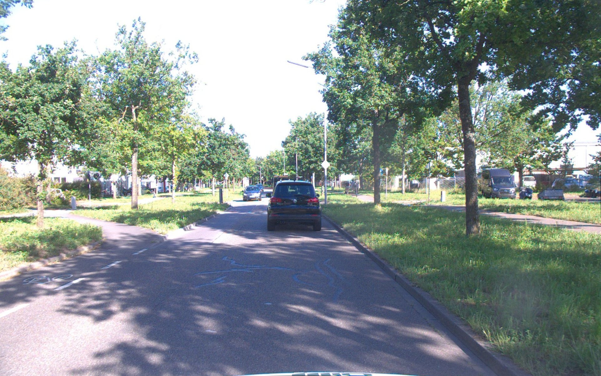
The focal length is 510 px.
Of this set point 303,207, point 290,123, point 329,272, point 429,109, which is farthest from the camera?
point 290,123

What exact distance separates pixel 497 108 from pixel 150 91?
20.0 m

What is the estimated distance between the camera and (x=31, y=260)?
10.7m

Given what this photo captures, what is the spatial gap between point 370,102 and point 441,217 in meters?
5.74

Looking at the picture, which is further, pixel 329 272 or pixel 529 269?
pixel 329 272

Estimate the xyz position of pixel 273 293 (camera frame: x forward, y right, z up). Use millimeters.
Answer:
(7202, -450, -1476)

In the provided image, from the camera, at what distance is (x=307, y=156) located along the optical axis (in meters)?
54.2

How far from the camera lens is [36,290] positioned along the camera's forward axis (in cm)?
806

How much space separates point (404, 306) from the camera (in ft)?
21.3

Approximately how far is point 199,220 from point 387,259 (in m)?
13.2

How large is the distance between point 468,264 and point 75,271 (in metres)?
7.30

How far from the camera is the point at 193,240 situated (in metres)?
14.5

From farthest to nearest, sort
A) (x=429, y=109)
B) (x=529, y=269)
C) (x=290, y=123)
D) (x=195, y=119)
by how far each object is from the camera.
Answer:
1. (x=290, y=123)
2. (x=195, y=119)
3. (x=429, y=109)
4. (x=529, y=269)

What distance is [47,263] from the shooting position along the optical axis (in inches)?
427

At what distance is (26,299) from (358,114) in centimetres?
1882

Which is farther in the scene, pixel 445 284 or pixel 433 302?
pixel 445 284

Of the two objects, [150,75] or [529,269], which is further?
[150,75]

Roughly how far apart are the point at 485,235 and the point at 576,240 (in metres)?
1.78

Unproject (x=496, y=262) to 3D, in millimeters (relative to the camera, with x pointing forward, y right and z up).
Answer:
(8383, 3169, -1216)

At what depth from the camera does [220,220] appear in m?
22.9

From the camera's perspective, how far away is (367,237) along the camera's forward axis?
12957 millimetres

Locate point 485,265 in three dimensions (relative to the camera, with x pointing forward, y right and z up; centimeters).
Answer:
(794, 282, -120)

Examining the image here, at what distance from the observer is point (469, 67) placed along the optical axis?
12.3 meters
